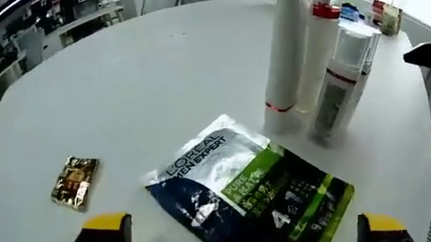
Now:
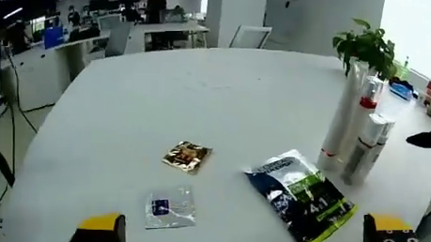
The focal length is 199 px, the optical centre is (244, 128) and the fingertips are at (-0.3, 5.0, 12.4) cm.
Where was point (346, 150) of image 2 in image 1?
[309, 94]
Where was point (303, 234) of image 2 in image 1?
out of view
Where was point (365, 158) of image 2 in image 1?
[347, 101]
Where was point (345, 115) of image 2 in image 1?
[292, 38]
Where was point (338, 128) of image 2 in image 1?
[285, 59]
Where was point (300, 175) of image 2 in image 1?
[241, 160]
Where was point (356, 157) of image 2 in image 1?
[329, 102]
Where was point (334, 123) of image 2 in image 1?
[277, 52]
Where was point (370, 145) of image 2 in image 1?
[351, 79]
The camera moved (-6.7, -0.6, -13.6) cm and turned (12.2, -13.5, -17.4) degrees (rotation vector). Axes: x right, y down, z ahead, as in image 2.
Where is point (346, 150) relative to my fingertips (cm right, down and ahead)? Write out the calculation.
Match in image 1: (309, 94)
Lens distortion: too large to triangulate
Depth ~ 30.9 cm
Right of the camera ~ 17.7 cm
Down from the camera ~ 3.9 cm
From the fingertips = (right, down, depth) - fingertips = (17.7, 3.9, 30.9) - (-0.3, 5.0, 12.4) = (18.0, -1.1, 18.5) cm
Between the fingers? no
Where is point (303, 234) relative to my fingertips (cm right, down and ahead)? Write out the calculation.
Match in image 1: out of view, so can't triangulate
Depth ~ 21.6 cm
Right of the camera ~ 7.5 cm
Down from the camera ~ 13.5 cm
From the fingertips = (right, down, depth) - fingertips = (7.5, 13.5, 21.6) - (-0.3, 5.0, 12.4) = (7.8, 8.5, 9.2) cm
Between the fingers? no
